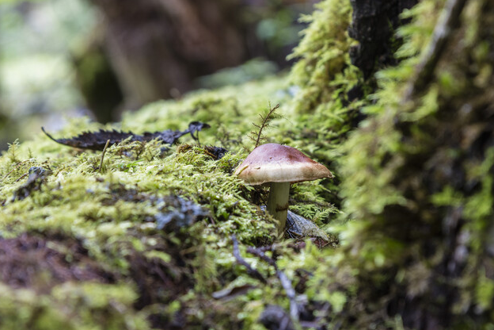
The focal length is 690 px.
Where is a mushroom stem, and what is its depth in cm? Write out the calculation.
Pixel: (279, 204)
Edges: (279, 182), (279, 235)
Size in pixels = 235 - 182 = 53 px
Actual size ≈ 2.4 cm
Distance = focal length * actual size / size in pixels = 690 * 2.4 / 53 = 31.2 cm
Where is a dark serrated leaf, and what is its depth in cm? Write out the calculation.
Pixel: (120, 136)
Edges: (47, 136), (207, 126)
Size in pixels = sqrt((207 - 47)^2 + (136 - 126)^2) = 160 px
Actual size ≈ 8.5 cm
Distance = focal length * actual size / size in pixels = 690 * 8.5 / 160 = 36.7 cm
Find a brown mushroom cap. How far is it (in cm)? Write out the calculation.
Pixel: (279, 166)
Edges: (237, 166), (328, 170)
Size in pixels = sqrt((328 - 237)^2 + (170 - 166)^2) = 91 px
Actual size ≈ 3.9 cm
Distance = focal length * actual size / size in pixels = 690 * 3.9 / 91 = 29.6 cm
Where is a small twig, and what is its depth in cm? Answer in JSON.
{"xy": [440, 34], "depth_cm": 22.1}
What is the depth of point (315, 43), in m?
0.377
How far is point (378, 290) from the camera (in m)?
0.239
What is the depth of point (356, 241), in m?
0.237
